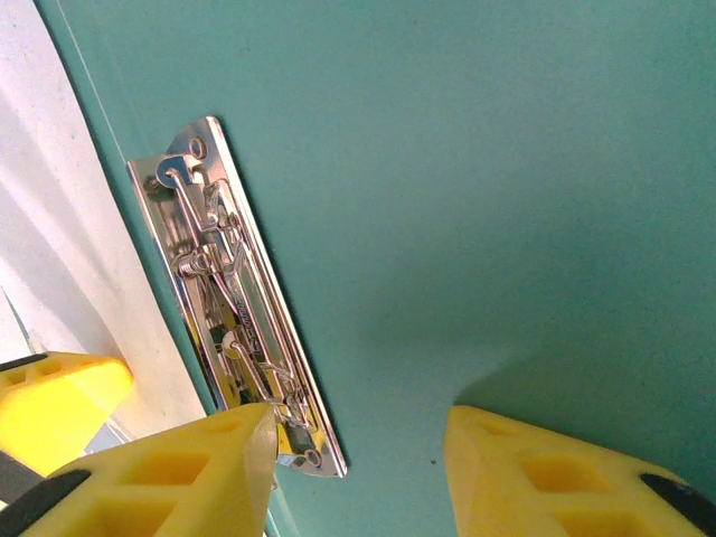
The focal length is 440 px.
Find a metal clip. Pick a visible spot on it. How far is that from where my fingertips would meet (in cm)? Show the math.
Where the fingertips would meet: at (362, 425), depth ~ 9.4 cm
Metal clip: at (190, 190), depth ~ 11.3 cm
Forward = object depth - fingertip depth = 11.3 - 9.4 = 1.9 cm
Right of the fingertips ~ -4.4 cm
Down from the fingertips ~ -5.4 cm
Distance = sqrt(forward**2 + right**2 + down**2) = sqrt(1.9**2 + (-4.4)**2 + (-5.4)**2) = 7.2 cm
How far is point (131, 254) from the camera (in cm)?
15.5
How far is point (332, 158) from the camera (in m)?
0.086
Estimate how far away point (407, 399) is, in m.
0.094
